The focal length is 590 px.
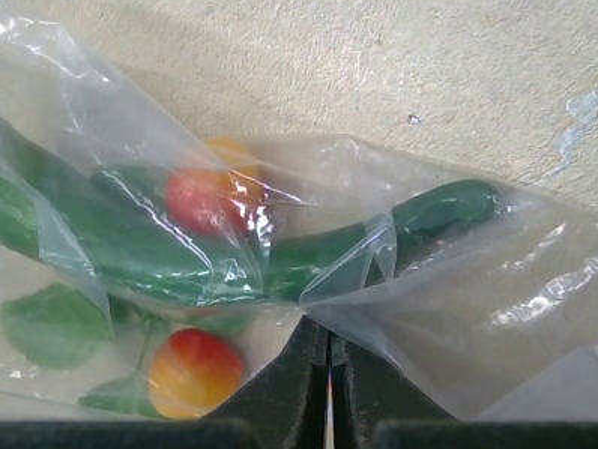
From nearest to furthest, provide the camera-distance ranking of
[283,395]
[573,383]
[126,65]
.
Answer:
[283,395]
[573,383]
[126,65]

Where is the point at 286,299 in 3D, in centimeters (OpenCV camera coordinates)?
(-0.3, 1.9, 15.2)

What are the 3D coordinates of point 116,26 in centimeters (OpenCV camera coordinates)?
(-5.3, -5.7, 17.7)

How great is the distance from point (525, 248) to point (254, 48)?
83 millimetres

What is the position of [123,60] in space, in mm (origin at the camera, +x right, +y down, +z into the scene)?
(-51, -48, 178)

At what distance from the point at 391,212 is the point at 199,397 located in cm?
8.3

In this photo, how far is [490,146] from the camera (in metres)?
0.125

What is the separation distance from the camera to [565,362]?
0.414 ft

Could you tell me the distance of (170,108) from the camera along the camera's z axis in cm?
17.1

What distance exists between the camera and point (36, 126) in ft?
0.638

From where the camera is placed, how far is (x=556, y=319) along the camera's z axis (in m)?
0.125

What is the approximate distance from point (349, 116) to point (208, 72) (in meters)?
0.044

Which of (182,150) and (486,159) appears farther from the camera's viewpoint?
(182,150)

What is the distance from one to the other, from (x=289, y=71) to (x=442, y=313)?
7.0 cm

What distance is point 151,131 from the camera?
0.176 meters

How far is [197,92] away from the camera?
0.542ft

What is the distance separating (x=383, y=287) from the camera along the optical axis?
14.2 cm

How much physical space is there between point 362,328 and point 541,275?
0.041 metres

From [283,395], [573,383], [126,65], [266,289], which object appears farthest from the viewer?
[126,65]

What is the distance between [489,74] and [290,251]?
0.063 metres

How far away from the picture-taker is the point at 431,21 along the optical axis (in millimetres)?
128

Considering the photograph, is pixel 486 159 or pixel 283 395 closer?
pixel 283 395

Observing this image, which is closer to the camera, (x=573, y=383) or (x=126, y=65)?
(x=573, y=383)
